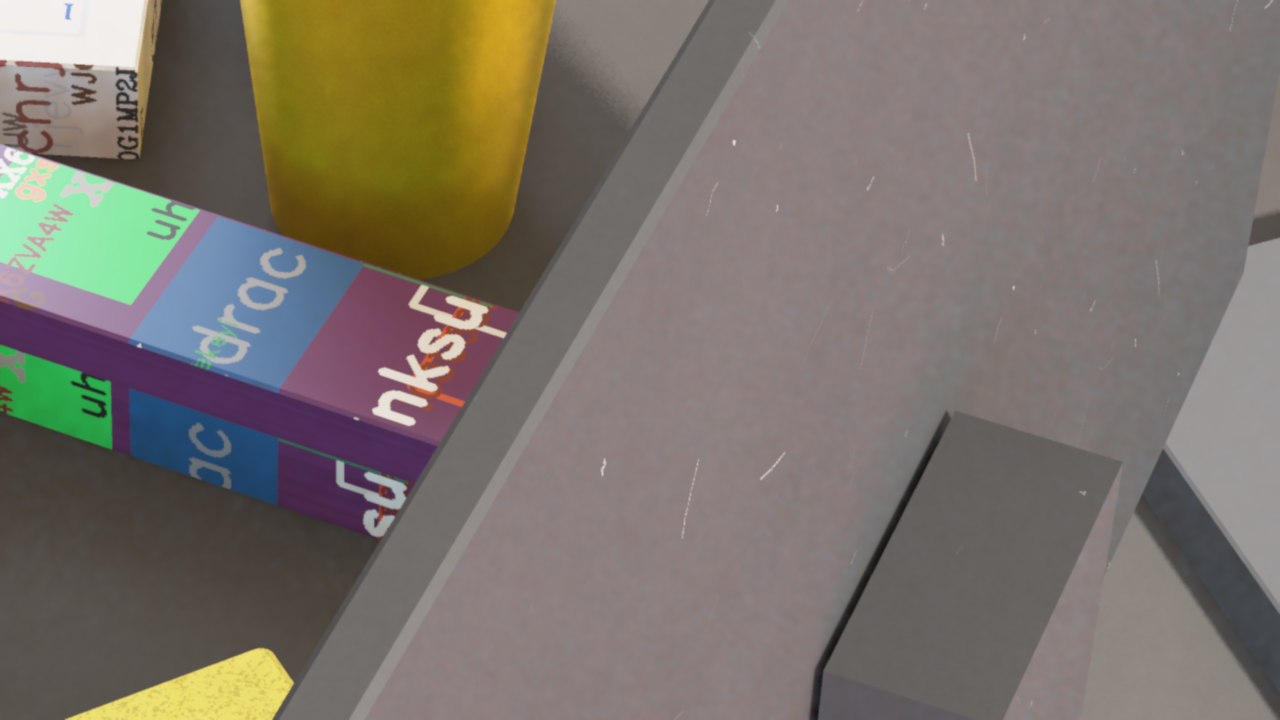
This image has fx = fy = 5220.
how far away is pixel <953, 115> from pixel <1250, 482>
Measure in centimetres. A rough figure will do. Leave out the unit.
43

Please give distance of pixel <353, 244> from pixel <673, 436>. Measure in centimetres. A rough figure will do. Leave out the unit.
58

Depth of pixel <353, 244> from the viewer in centimetres? A rough figure will do. Leave out the unit.
116

depth check: pixel <1250, 482> vs pixel <953, 115>, which is farther
pixel <1250, 482>

how far away is pixel <1191, 408> from the camera in this shot
Measure in centimetres. A rough figure will do. Leave out the unit.
112

Depth of pixel <673, 436> from the viewer in centimetres? A rough figure will do. Leave out the unit.
58

